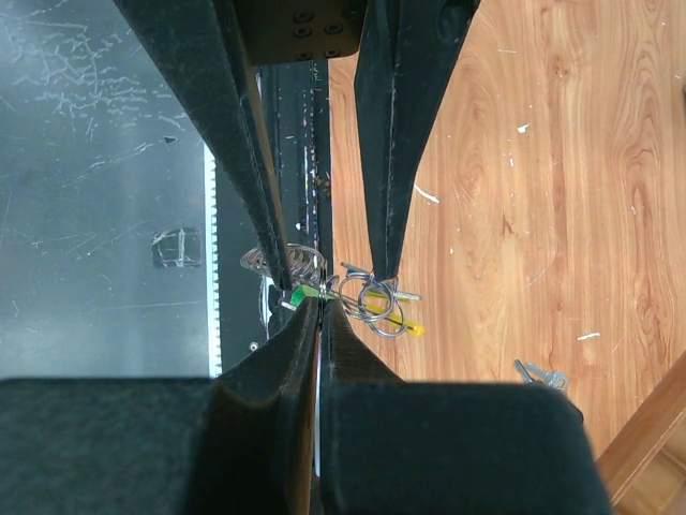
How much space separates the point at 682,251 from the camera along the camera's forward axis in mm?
480

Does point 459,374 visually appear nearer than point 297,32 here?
No

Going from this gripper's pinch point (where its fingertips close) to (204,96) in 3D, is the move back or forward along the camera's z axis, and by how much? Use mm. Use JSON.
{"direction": "back", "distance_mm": 57}

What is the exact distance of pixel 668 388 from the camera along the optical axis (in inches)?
18.13

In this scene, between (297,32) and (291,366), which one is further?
(297,32)

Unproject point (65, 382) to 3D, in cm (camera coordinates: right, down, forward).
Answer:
(-2.2, 1.0, 3.4)

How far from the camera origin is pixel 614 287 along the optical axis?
0.480m

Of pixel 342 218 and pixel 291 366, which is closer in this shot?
pixel 291 366

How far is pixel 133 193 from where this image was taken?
48.8 centimetres

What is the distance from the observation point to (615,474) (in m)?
0.444

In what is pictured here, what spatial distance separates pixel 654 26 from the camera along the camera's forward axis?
1.596 feet

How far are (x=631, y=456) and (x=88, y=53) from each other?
76.6 centimetres

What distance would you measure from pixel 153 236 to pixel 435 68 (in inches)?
18.14

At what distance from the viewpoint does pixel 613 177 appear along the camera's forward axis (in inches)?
19.02

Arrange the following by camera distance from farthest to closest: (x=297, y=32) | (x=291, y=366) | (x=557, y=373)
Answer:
(x=557, y=373) → (x=297, y=32) → (x=291, y=366)

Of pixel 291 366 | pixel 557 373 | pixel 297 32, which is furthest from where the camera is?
pixel 557 373

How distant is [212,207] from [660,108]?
21.17 inches

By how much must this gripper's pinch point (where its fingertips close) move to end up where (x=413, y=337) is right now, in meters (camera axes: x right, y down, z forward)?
(0.091, 0.076, 0.333)

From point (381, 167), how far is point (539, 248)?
0.431 metres

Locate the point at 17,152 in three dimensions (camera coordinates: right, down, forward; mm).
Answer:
(-383, -121, 491)

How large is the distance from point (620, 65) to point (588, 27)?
5.9 cm

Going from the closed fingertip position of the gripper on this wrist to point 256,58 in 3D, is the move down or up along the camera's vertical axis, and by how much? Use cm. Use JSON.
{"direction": "up", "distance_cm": 8.3}

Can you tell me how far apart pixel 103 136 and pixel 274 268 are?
1.537 feet

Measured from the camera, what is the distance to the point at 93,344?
48.6cm

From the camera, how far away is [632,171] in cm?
48.3

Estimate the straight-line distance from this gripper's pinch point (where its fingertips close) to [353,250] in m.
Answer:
0.338

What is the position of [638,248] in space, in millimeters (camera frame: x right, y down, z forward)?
(348, -8, 481)
